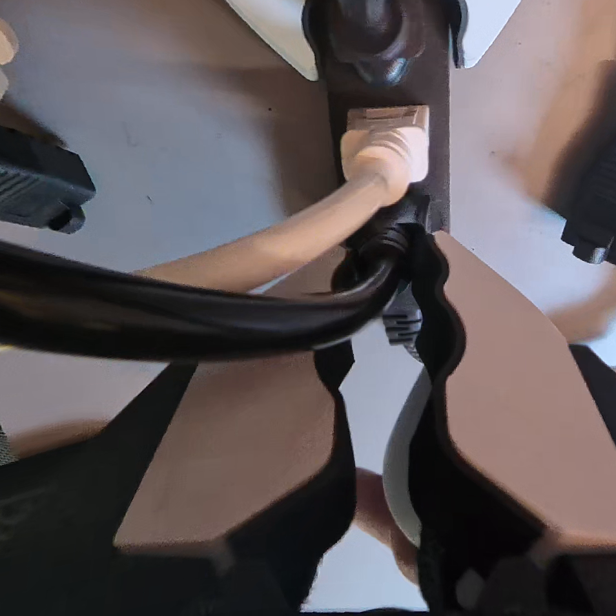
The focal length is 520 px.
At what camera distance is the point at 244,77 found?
18.5cm

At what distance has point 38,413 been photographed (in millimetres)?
292

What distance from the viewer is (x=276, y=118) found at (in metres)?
0.19

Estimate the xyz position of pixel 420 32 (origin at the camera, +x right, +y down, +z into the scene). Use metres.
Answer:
(0.027, -0.066, 0.118)

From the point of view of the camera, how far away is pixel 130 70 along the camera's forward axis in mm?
191

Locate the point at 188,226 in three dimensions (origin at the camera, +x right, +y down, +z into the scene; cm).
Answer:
(-4.6, -3.4, 22.1)

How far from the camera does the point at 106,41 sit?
188mm

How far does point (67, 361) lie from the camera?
0.884 feet

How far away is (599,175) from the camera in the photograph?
161 mm

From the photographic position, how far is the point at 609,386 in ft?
0.25

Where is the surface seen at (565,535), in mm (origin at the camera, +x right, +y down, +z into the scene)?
(31, 27, 60)

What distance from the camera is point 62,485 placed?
7.7 cm
